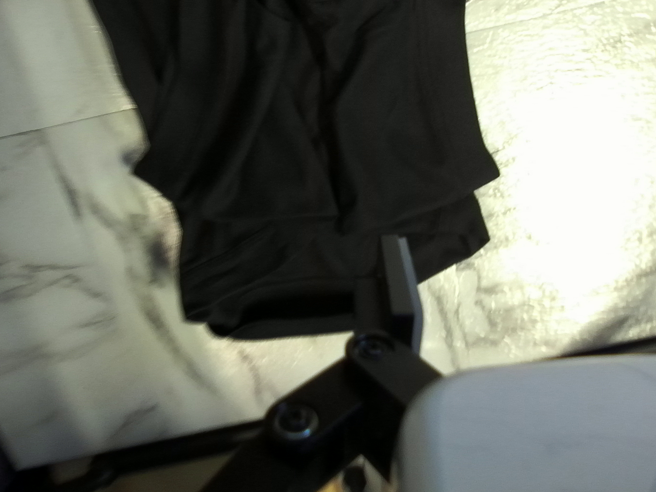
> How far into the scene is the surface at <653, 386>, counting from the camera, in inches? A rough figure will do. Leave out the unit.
3
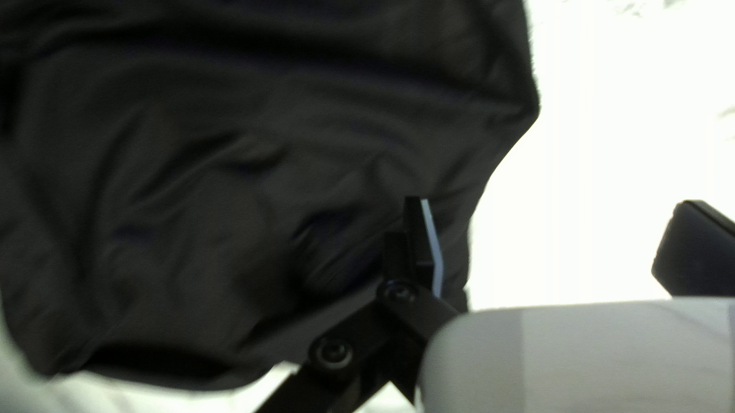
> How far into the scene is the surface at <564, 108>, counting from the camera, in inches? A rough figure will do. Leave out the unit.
11
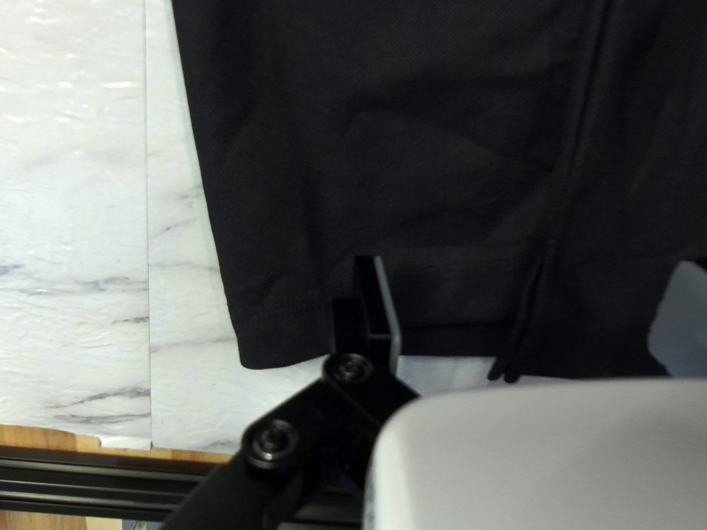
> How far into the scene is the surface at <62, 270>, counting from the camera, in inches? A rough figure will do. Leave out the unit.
7
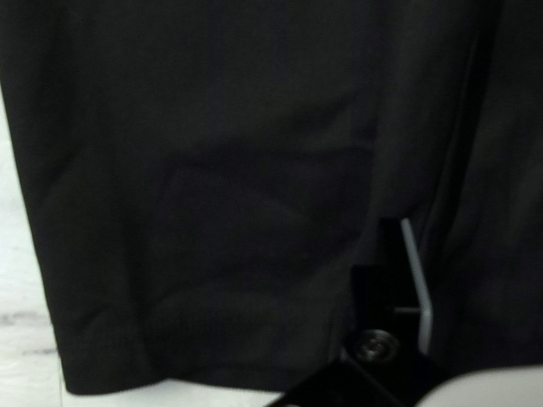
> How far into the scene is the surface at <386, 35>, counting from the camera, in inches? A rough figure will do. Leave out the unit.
7
